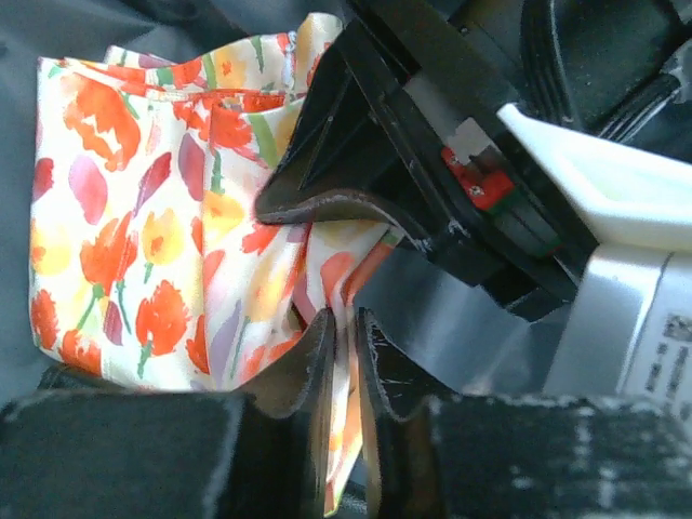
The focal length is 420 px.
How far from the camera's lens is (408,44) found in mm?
95

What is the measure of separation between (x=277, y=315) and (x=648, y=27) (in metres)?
0.147

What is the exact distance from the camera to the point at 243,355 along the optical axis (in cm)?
17.7

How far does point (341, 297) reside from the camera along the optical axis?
0.492 ft

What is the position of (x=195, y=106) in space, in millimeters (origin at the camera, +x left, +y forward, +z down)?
(79, 206, -78)

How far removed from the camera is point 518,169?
0.273 feet

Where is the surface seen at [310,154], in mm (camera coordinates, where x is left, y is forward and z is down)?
(15, 149, -39)

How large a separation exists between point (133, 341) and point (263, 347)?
8.7 cm

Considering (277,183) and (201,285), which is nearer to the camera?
(277,183)

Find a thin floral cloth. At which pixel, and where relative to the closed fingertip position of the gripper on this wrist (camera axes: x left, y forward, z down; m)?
(130, 217), offset (0.117, 0.070, -0.042)

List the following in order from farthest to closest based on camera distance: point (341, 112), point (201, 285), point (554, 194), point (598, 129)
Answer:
point (201, 285)
point (341, 112)
point (598, 129)
point (554, 194)

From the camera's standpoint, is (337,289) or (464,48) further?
(337,289)

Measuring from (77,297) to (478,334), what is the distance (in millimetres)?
223

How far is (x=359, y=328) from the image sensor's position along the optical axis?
0.414 feet

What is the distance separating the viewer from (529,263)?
101 mm

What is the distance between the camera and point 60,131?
0.707 feet

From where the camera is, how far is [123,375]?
21.8 centimetres
